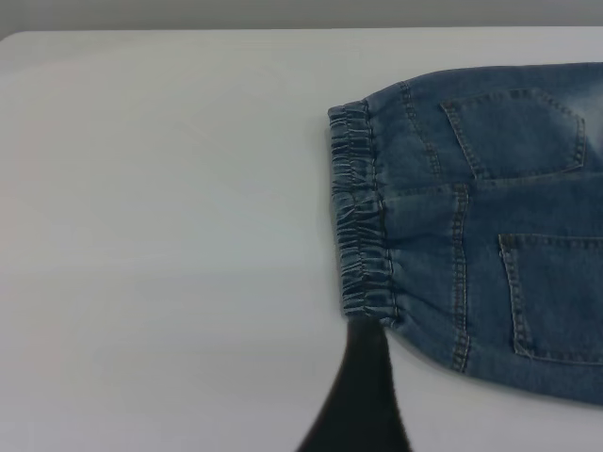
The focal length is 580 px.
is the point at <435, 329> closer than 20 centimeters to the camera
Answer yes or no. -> No.
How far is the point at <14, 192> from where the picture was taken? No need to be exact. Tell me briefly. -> In this image, the depth of the point at <14, 192> is roughly 56 centimeters.
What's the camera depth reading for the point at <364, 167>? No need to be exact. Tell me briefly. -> The z-distance from the camera to the point at <364, 167> is 55 centimeters.
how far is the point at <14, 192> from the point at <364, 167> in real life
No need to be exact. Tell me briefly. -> From the point at <364, 167> to the point at <14, 192> it is 34 centimeters.
